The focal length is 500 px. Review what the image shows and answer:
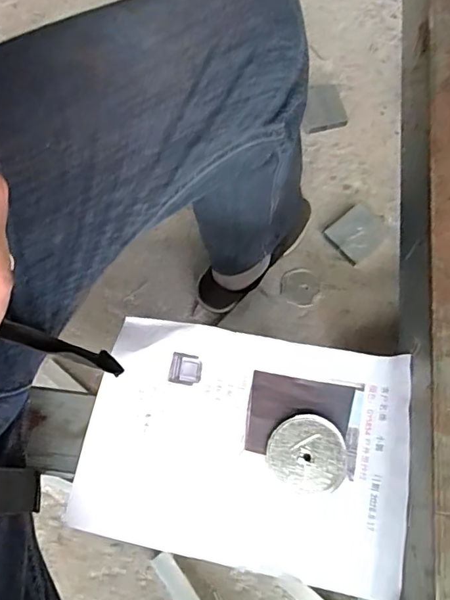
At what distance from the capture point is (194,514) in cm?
43.3

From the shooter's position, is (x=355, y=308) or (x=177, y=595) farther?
(x=355, y=308)

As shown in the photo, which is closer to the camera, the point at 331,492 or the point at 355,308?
the point at 331,492

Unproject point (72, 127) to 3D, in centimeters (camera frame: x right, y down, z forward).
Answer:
(-11.4, -12.8, 37.4)

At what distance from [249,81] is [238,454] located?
32.6cm

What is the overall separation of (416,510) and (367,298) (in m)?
0.536

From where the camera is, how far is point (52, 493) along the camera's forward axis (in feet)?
2.442

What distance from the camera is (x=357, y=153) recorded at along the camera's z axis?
0.995 meters

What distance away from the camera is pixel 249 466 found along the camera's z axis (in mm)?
451

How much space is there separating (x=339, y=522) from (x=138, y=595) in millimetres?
426

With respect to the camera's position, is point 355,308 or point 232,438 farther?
point 355,308

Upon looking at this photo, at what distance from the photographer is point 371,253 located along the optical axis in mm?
933

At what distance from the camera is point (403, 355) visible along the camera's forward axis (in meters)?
0.468

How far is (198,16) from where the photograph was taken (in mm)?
410

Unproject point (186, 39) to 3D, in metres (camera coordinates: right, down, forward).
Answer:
(-0.030, -0.202, 0.399)

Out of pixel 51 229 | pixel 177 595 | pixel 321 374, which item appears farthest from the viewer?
pixel 177 595

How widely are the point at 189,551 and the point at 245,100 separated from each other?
392mm

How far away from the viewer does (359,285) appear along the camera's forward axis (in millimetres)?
902

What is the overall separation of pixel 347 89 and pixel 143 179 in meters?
0.795

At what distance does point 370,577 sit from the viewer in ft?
1.368

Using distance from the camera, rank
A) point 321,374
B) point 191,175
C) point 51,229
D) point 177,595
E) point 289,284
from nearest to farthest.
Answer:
point 51,229 < point 191,175 < point 321,374 < point 177,595 < point 289,284

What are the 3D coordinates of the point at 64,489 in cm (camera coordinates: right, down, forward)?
(-24.8, 29.3, 74.8)

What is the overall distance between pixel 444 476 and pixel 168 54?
0.383 meters
